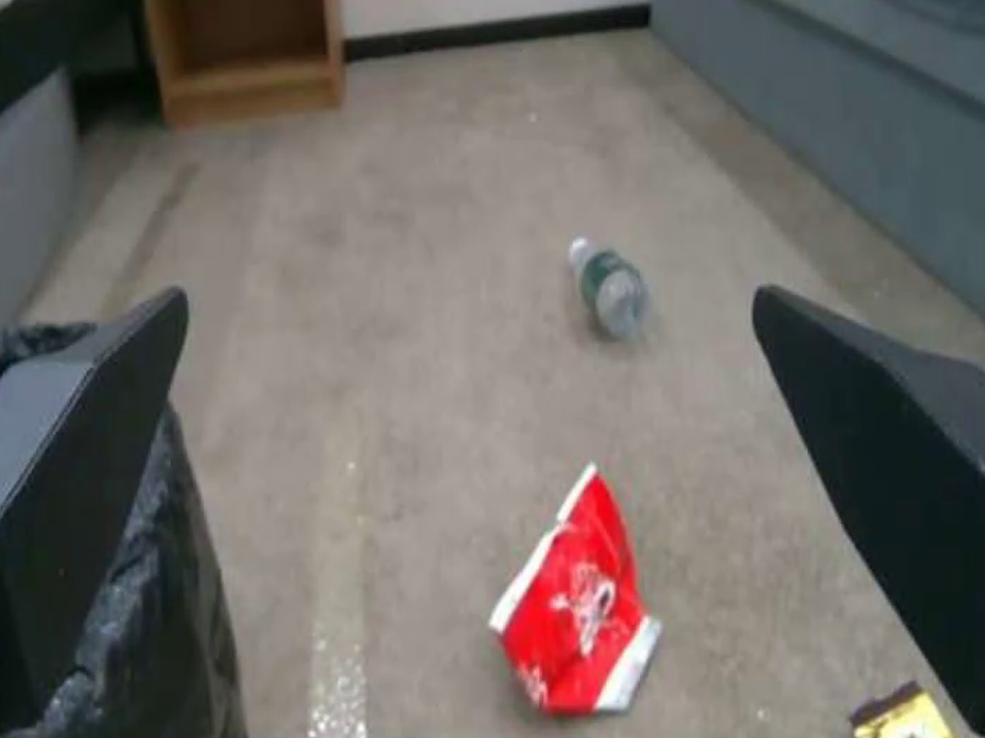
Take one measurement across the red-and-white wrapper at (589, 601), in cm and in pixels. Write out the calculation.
Physical size ~ 11.3 cm
Edges: (527, 561), (656, 645)
Size in pixels = sqrt((656 - 527)**2 + (645 - 561)**2) = 154 px
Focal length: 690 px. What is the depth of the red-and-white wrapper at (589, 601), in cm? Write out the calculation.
Depth = focal length * physical size / size in pixels = 690 * 11.3 / 154 = 50.6 cm
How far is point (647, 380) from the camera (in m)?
0.751
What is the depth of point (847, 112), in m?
0.959
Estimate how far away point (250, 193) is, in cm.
124.1
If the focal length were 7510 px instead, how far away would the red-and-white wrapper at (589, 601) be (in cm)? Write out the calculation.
Depth = focal length * physical size / size in pixels = 7510 * 11.3 / 154 = 551.1 cm
